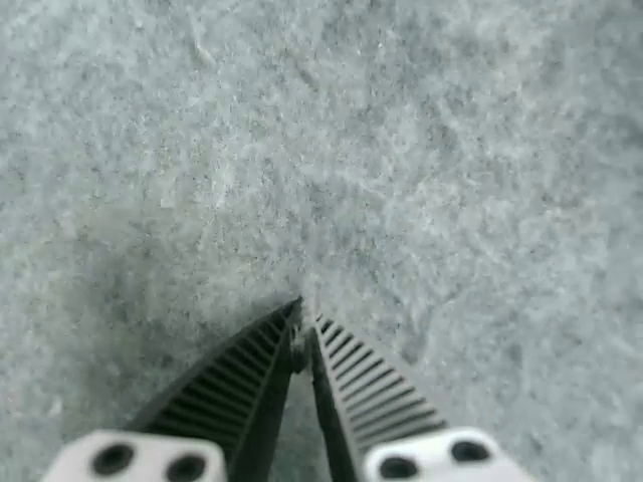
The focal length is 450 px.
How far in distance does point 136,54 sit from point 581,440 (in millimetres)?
177

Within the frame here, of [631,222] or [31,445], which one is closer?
[631,222]

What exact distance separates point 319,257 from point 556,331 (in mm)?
66

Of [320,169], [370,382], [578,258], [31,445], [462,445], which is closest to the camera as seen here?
[462,445]

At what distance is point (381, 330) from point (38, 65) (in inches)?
6.19

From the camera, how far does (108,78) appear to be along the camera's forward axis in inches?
6.26

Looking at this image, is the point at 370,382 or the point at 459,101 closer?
the point at 370,382

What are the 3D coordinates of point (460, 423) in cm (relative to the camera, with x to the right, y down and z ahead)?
(2.4, 3.2, 7.9)

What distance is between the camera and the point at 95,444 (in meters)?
0.072

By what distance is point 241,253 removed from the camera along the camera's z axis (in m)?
0.142

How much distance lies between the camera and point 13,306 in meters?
0.168

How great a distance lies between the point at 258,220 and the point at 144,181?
0.145ft

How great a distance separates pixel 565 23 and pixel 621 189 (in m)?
0.045

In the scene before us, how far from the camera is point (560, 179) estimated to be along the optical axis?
4.58 inches

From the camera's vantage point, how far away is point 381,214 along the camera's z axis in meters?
0.130

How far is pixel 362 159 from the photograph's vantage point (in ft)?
0.433

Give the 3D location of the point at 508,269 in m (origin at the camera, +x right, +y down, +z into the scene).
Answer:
(0.050, 0.008, 0.120)

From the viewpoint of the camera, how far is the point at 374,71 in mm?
131

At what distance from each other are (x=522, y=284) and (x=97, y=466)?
10.2 centimetres

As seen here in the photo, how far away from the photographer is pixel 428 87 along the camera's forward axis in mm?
126

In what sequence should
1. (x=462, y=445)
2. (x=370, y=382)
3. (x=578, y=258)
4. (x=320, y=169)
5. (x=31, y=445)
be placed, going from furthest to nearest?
(x=31, y=445), (x=320, y=169), (x=578, y=258), (x=370, y=382), (x=462, y=445)

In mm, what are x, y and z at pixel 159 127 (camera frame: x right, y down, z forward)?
(-54, -38, 152)

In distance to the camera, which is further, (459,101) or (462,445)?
(459,101)
